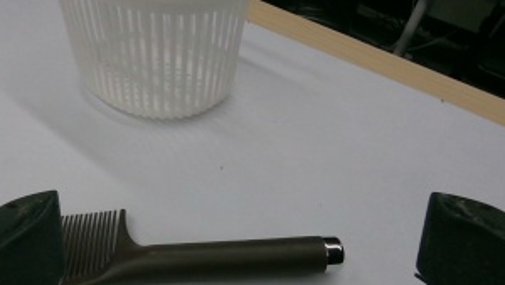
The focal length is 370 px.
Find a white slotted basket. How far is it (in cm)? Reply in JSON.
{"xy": [154, 27], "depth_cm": 20.8}
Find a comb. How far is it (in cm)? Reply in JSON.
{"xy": [110, 262], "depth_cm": 17.8}
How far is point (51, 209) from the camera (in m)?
0.080
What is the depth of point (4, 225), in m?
0.068
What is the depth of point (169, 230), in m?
0.205
